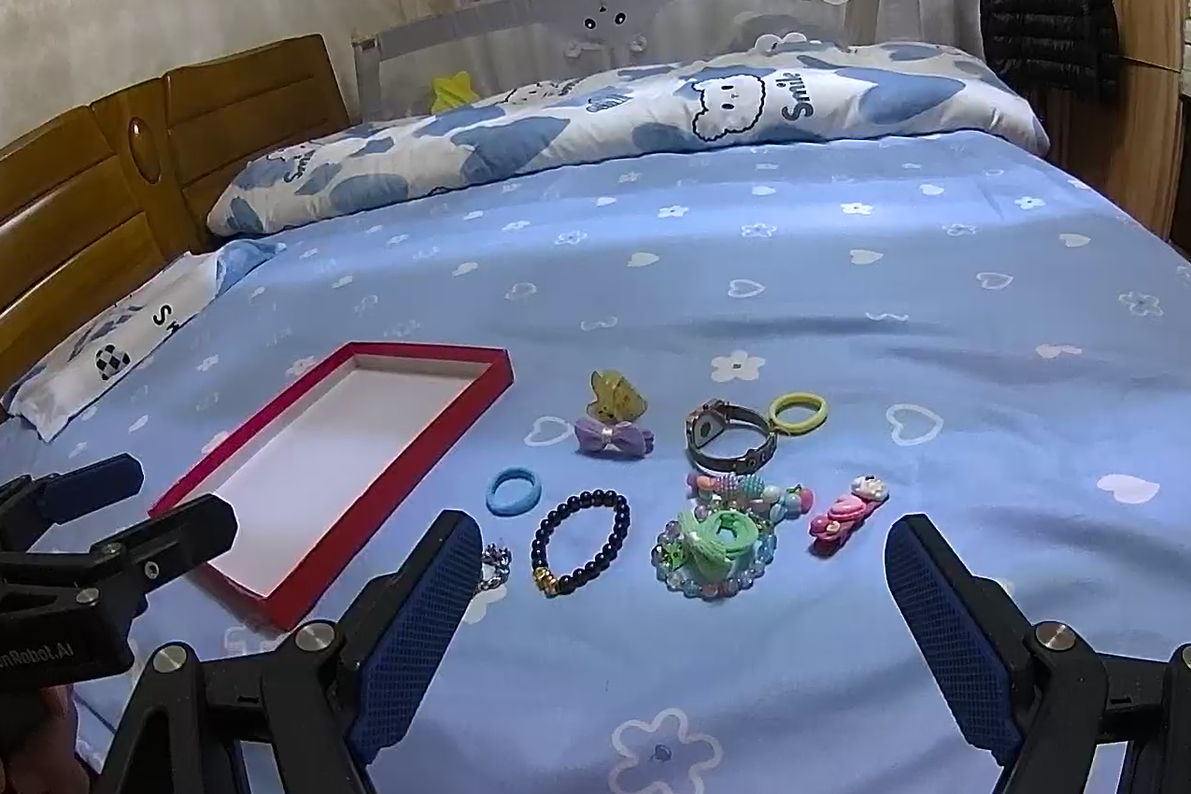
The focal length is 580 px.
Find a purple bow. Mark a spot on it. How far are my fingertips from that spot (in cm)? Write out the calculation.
Where the fingertips would meet: at (682, 518), depth ≈ 12.9 cm
Purple bow: at (597, 438), depth ≈ 36.4 cm
Ahead = object depth − fingertip depth = 36.4 − 12.9 = 23.5 cm
Right of the fingertips ≈ -5.2 cm
Down from the fingertips ≈ 1.3 cm
Straight-line distance = √(ahead² + right² + down²) = √(23.5² + (-5.2)² + 1.3²) = 24.1 cm
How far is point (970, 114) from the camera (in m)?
1.006
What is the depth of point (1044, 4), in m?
1.469
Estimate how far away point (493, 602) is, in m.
0.268
